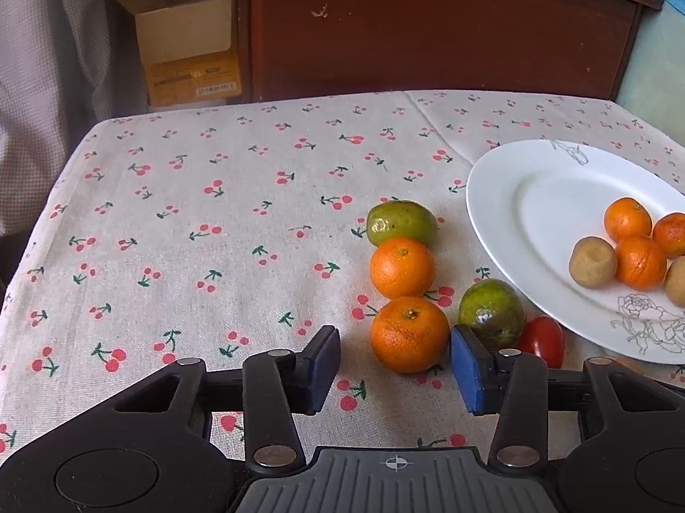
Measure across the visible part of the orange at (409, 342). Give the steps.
Real size ≈ 3.0 cm
Edges: (409, 297), (409, 373)
Size in pixels = 373 - 297 = 76 px
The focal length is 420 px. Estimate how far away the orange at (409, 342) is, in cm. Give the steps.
Distance = focal length · real size / size in pixels = 420 · 3.0 / 76 = 16.6 cm
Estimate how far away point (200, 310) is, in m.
0.172
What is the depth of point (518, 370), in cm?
9.3
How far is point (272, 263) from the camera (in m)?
0.200
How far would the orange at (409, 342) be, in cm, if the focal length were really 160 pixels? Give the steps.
Distance = focal length · real size / size in pixels = 160 · 3.0 / 76 = 6.3 cm
